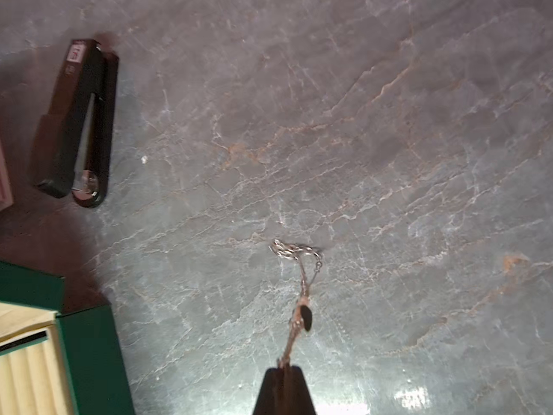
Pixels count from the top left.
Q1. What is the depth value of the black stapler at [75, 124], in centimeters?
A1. 26.4 centimeters.

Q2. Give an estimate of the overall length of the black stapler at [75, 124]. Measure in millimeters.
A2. 141 millimeters.

